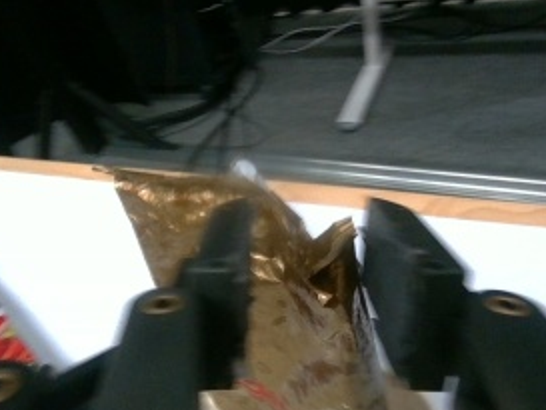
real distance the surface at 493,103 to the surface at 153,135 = 1.1m
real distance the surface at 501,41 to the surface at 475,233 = 1.6m
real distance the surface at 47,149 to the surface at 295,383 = 1.6m
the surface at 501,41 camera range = 1.6m
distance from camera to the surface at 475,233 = 0.3m
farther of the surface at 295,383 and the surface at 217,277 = The surface at 295,383
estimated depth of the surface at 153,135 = 1.6m
